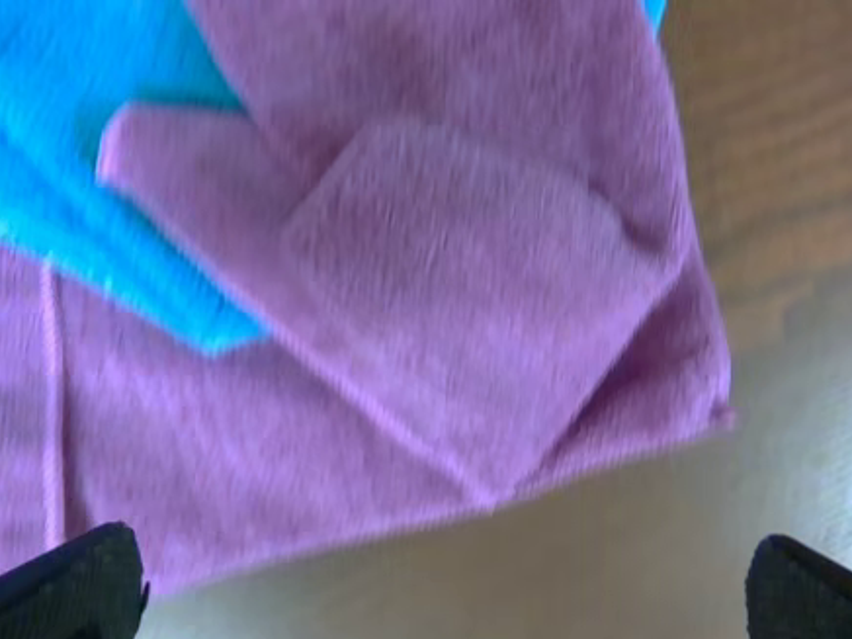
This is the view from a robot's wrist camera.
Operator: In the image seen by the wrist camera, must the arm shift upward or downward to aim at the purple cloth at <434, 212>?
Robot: Needs to go up.
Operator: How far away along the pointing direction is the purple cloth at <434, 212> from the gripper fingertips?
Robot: Something like 11.0 centimetres.
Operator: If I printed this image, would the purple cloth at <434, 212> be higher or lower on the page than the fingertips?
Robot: The purple cloth at <434, 212> is higher in the image.
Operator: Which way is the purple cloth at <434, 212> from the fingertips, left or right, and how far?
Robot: About 0.2 centimetres to the left.
